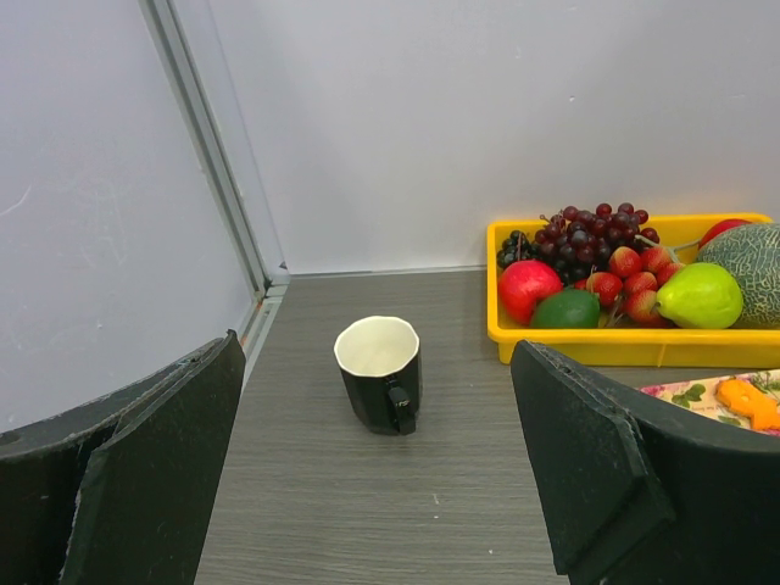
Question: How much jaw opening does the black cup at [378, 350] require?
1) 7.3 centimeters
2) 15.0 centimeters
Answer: 1)

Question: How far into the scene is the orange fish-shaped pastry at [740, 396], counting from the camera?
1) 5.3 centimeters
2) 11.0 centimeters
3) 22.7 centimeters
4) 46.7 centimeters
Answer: 4)

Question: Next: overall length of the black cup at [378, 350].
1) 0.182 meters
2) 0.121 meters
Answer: 2)

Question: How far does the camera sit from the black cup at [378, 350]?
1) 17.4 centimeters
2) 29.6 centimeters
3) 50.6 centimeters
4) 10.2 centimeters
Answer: 3)

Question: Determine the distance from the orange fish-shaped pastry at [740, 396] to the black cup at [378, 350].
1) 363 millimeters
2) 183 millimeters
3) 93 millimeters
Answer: 1)

